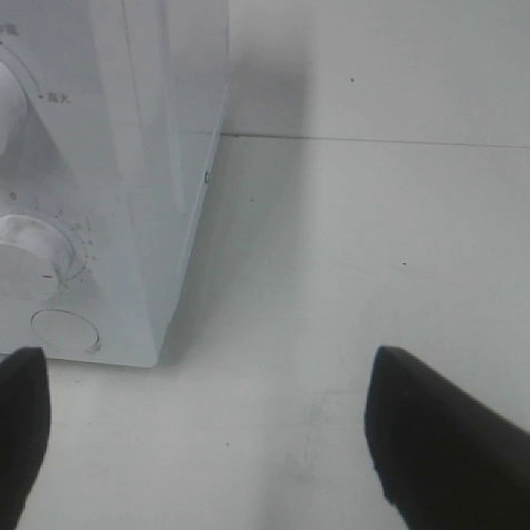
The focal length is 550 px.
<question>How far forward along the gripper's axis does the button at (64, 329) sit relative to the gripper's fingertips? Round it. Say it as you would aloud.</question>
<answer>fifteen centimetres</answer>
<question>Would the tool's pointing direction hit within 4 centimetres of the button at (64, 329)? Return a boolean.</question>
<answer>false</answer>
